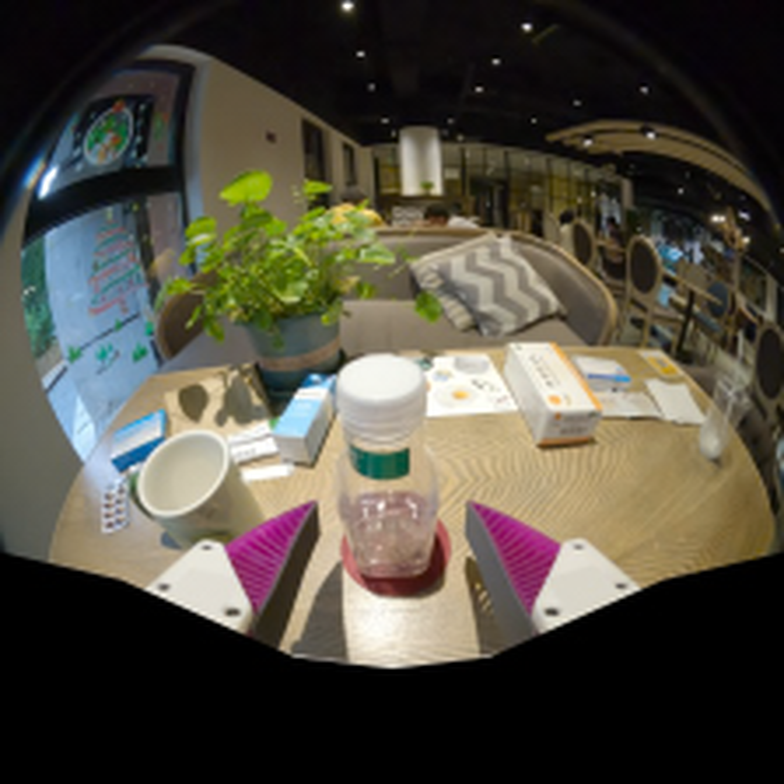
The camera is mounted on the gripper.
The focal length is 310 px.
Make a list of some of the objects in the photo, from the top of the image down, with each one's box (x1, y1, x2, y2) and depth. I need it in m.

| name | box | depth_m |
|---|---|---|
| green potted plant | [158, 172, 396, 396] | 0.297 |
| wooden chair | [574, 220, 598, 273] | 2.169 |
| gray sofa | [161, 228, 616, 371] | 1.131 |
| gray zigzag cushion | [410, 234, 497, 332] | 1.188 |
| gray zigzag cushion | [438, 238, 564, 336] | 1.051 |
| wooden chair | [154, 273, 214, 360] | 0.982 |
| white and orange box | [504, 343, 602, 444] | 0.302 |
| clear plastic bottle | [336, 354, 438, 578] | 0.146 |
| white printed paper | [427, 354, 518, 416] | 0.406 |
| blue and white box | [570, 357, 630, 392] | 0.385 |
| blue and white box | [273, 374, 336, 466] | 0.288 |
| white printed paper | [595, 392, 662, 420] | 0.353 |
| white mug | [136, 430, 262, 546] | 0.209 |
| red round coaster | [340, 522, 452, 595] | 0.223 |

